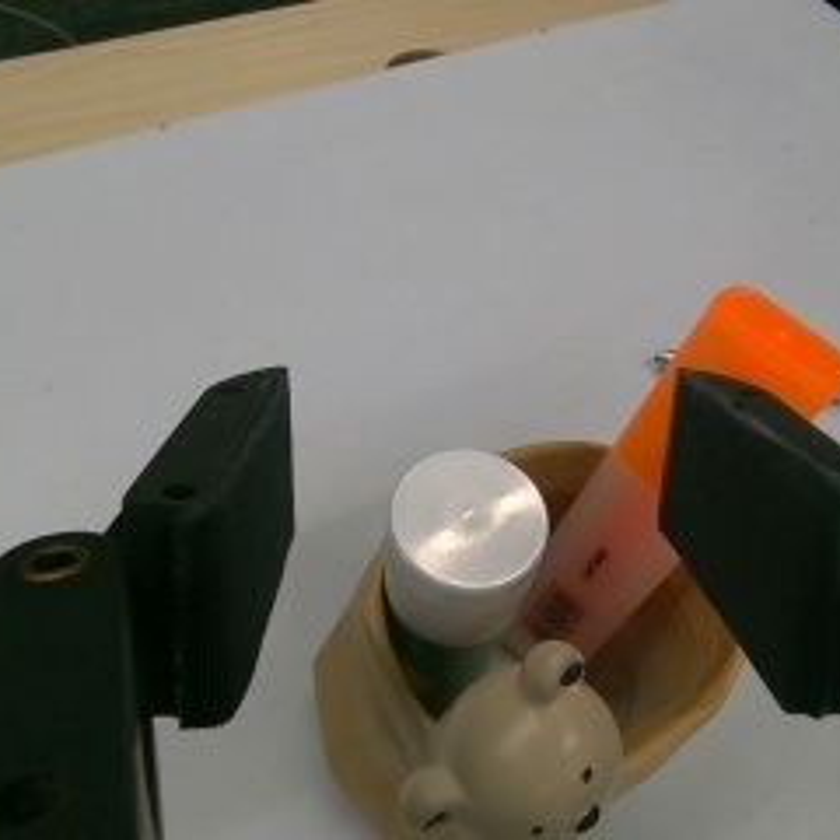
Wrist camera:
To grasp the round silvery cap, what opening width is needed? Measure in meters. Number only. 0.023
Compare the depth of the round silvery cap and the tan bear-faced pen cup; which is closer to the camera? round silvery cap
Give the true size of the round silvery cap along its longest axis. Measure in meters. Number only. 0.034
